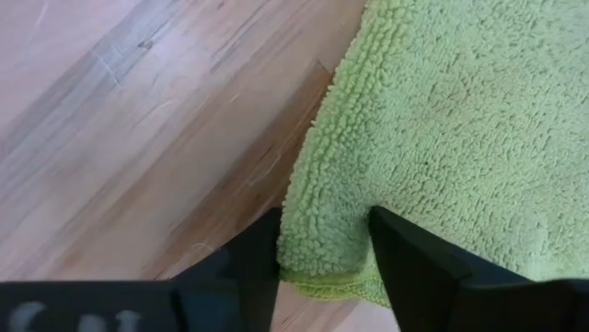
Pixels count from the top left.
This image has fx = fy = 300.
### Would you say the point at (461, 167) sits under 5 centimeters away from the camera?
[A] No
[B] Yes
[A] No

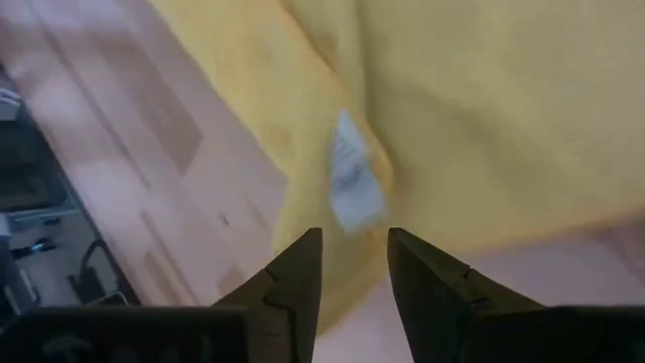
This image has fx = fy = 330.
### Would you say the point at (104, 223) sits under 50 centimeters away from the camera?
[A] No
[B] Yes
[B] Yes

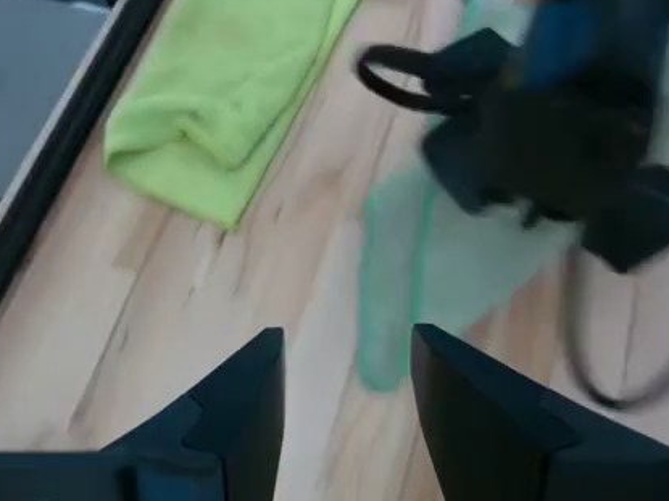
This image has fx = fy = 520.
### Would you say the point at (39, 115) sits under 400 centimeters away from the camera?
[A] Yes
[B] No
[A] Yes

